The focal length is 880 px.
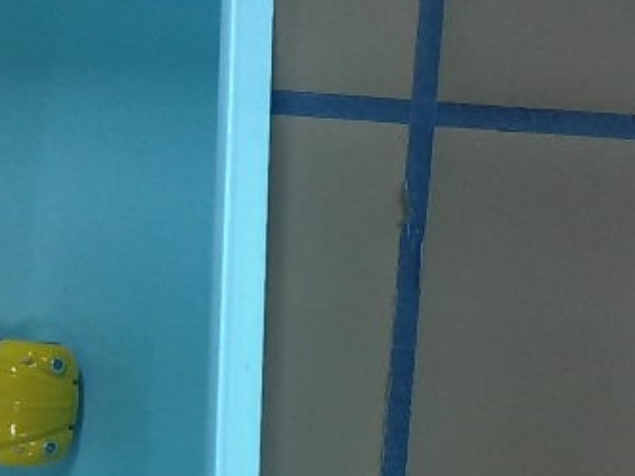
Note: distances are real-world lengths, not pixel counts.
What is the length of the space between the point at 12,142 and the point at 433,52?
17.8cm

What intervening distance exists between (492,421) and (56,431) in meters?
0.172

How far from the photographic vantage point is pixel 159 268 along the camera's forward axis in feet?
1.227

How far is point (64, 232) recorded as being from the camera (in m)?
0.381

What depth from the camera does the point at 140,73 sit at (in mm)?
384

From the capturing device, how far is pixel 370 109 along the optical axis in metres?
0.372

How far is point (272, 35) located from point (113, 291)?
12.4 centimetres

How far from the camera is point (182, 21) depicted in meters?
0.384

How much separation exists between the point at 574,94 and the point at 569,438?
0.142m

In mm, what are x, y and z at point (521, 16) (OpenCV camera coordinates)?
(84, -92, 368)

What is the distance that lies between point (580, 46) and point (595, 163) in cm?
4.9

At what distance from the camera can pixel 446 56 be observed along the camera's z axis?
370mm

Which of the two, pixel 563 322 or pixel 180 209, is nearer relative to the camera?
pixel 563 322

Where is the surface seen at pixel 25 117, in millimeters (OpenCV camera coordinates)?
(-119, -49, 388)

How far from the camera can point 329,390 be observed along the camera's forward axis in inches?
14.21

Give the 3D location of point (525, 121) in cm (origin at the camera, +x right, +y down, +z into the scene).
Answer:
(8.6, -4.8, 36.3)

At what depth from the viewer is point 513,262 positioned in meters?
0.357

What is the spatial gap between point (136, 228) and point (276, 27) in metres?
0.101

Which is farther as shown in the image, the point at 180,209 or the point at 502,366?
the point at 180,209

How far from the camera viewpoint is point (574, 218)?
0.355 metres

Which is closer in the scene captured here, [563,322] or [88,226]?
[563,322]
